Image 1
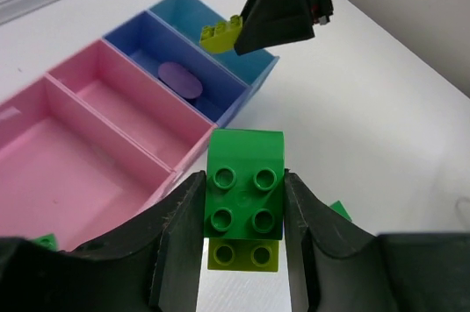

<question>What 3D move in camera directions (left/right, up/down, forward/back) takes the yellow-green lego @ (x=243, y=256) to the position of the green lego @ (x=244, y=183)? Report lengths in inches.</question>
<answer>Right 0.0 inches, up 1.2 inches and back 0.1 inches.</answer>
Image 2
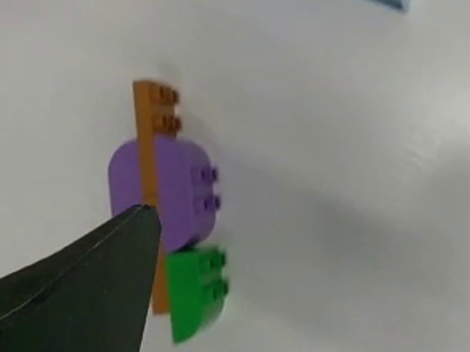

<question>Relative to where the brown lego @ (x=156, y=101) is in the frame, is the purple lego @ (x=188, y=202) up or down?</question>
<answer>Down.</answer>
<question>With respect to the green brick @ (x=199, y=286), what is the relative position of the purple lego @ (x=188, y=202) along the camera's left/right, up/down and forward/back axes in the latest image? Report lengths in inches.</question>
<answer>Left 0.3 inches, up 1.8 inches and forward 0.1 inches.</answer>
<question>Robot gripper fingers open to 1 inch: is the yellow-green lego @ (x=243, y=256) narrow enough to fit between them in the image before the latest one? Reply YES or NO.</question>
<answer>YES.</answer>
